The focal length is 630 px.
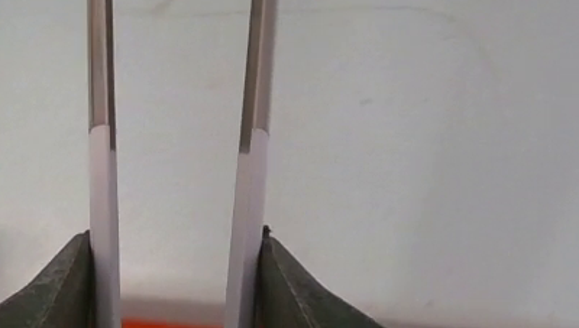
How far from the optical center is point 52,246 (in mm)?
265

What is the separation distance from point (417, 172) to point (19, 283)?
0.607 feet

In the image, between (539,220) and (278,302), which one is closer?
(278,302)

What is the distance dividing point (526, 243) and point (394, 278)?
62 mm

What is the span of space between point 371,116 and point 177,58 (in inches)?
3.31

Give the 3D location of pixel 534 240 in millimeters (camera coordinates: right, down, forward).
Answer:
(110, 36, 308)

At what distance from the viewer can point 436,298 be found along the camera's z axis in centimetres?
31.2

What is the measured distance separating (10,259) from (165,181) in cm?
8.0

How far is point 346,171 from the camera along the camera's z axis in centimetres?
27.7

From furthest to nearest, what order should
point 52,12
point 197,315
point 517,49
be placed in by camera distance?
point 197,315, point 517,49, point 52,12

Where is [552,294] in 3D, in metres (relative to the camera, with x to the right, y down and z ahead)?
(0.123, 0.063, 0.322)

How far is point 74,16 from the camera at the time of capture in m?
0.229

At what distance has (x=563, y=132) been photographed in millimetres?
289

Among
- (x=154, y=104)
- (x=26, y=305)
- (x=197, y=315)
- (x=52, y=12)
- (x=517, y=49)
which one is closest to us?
(x=26, y=305)

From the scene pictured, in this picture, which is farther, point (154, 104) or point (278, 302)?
point (154, 104)

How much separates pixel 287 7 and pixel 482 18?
78 mm

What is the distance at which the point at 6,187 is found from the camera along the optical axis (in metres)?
0.250

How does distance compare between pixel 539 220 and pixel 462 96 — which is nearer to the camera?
pixel 462 96

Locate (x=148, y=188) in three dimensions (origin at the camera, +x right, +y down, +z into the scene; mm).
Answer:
(-61, 11, 263)

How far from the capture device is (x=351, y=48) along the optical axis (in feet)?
0.841

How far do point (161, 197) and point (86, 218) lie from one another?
0.035 m

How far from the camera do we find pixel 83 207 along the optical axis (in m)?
0.261

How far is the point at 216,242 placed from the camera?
0.279 meters
